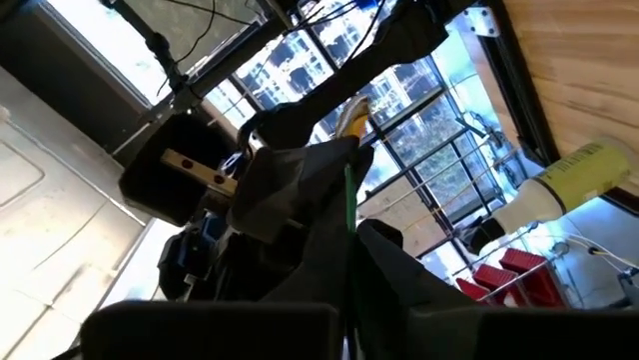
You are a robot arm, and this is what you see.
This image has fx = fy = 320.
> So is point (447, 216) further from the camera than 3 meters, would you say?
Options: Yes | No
Yes
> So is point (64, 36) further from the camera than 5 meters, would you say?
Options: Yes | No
No
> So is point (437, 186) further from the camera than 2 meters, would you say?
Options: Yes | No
Yes
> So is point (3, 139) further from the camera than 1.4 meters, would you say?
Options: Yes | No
Yes
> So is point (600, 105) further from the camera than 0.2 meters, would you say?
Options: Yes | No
Yes
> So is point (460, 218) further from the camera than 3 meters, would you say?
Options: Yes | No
Yes
